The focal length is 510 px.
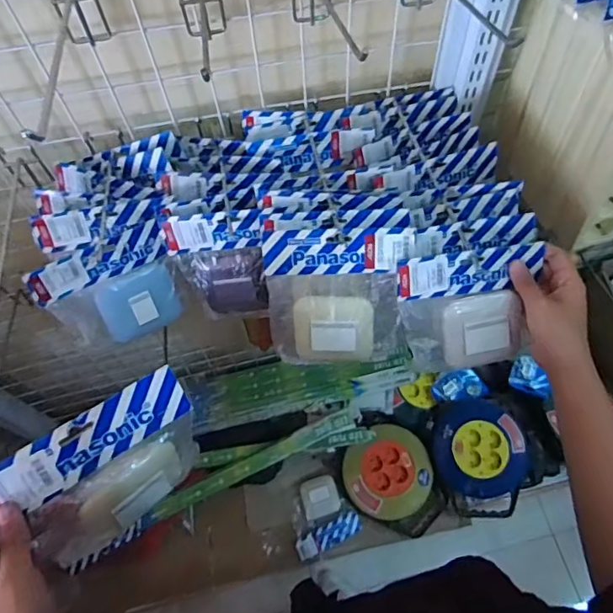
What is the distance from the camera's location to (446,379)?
4.247 feet

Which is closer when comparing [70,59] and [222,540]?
[70,59]

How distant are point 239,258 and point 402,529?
89.3 centimetres

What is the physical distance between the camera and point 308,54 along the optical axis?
1.925 ft

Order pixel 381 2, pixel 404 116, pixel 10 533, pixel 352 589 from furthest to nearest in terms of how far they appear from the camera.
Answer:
1. pixel 352 589
2. pixel 404 116
3. pixel 381 2
4. pixel 10 533

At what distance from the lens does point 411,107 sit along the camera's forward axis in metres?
0.605

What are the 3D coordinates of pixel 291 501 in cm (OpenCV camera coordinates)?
(-3.3, 47.0, 129.2)

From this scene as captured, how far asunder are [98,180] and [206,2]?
0.777ft

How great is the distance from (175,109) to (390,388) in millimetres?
881

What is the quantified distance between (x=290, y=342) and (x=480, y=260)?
0.212 meters

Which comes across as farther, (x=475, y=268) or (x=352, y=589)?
(x=352, y=589)

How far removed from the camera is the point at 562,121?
52.6 cm

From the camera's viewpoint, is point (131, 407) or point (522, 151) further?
point (522, 151)

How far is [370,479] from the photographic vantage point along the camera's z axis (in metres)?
1.204

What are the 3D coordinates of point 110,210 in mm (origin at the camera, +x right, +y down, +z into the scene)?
(-210, -105, 555)

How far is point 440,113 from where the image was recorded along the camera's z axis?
61.2cm

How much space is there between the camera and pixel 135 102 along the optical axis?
1.961 ft

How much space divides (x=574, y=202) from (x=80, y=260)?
529 millimetres

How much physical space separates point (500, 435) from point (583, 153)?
0.816m

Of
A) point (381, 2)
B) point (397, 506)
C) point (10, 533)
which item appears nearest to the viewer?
point (10, 533)

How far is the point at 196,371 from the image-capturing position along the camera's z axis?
121.8 centimetres

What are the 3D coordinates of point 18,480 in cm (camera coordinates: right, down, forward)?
(-19.4, 11.6, 36.7)

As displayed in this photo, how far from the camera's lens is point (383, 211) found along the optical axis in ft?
1.624
